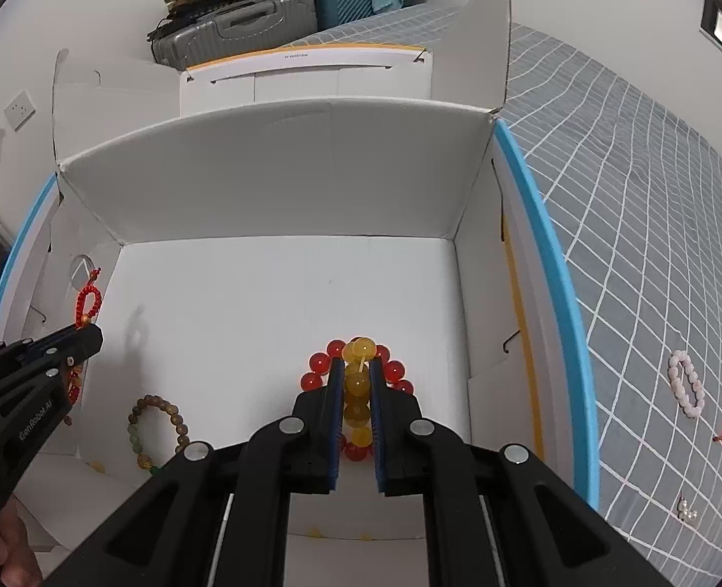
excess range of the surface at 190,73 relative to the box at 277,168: 11.4 centimetres
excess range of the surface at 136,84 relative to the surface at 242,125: 6.6 centimetres
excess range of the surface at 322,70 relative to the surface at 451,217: 8.9 centimetres
